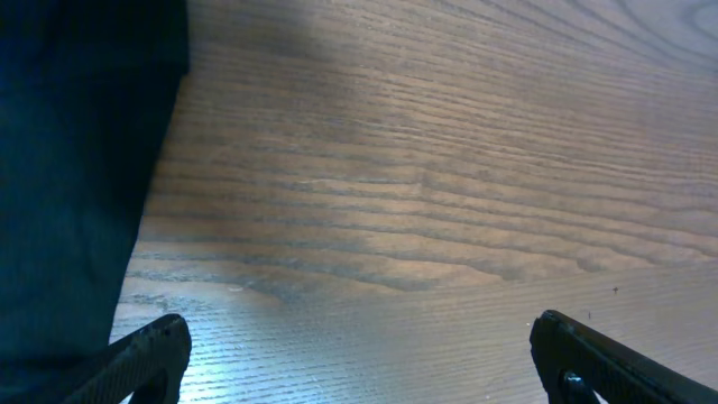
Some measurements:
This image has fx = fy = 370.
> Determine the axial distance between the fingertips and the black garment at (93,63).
approx. 111 mm
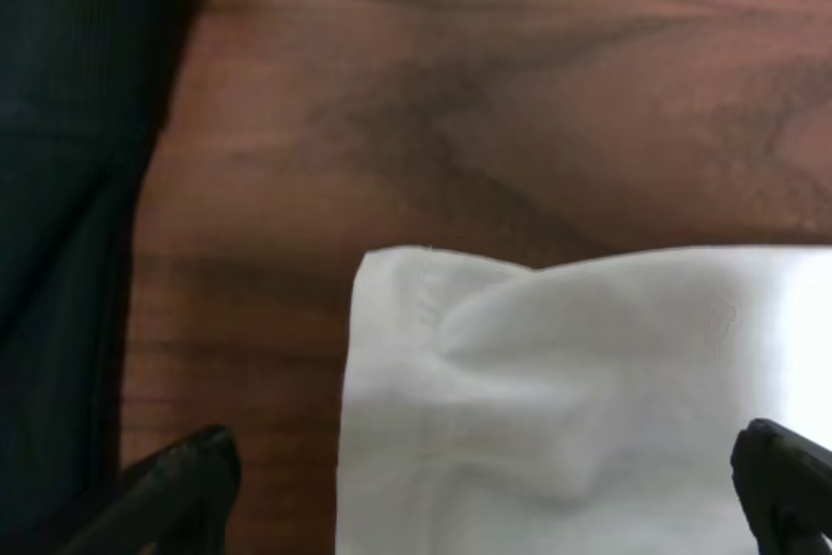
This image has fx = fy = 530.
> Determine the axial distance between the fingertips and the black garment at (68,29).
approx. 53 mm
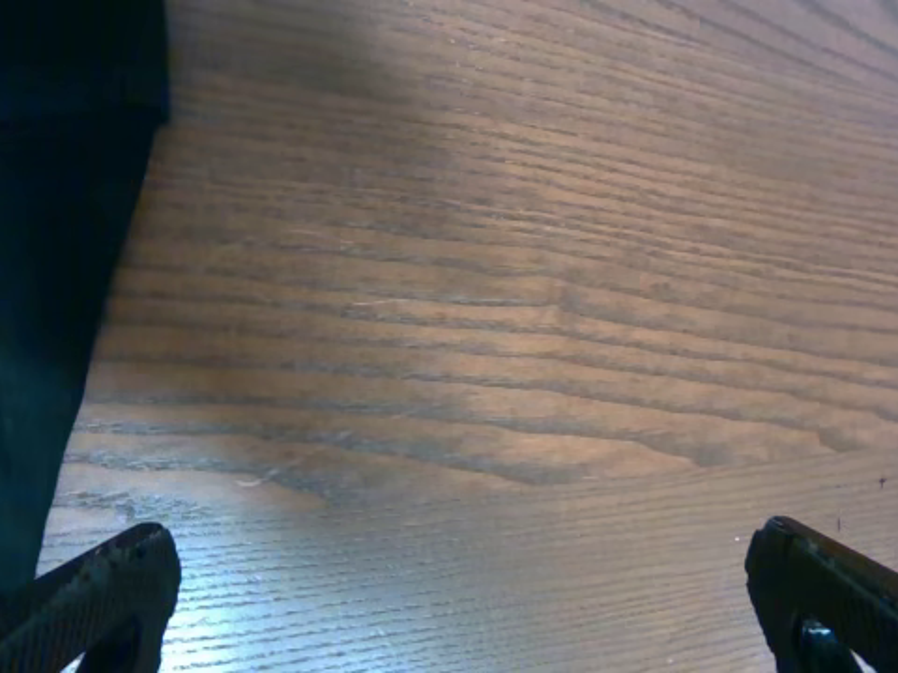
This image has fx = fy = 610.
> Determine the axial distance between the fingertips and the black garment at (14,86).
approx. 113 mm
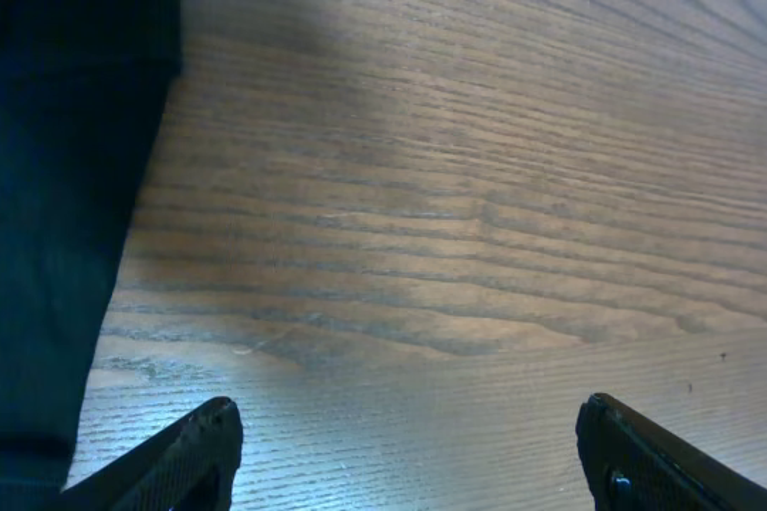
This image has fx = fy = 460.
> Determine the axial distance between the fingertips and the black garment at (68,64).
approx. 110 mm
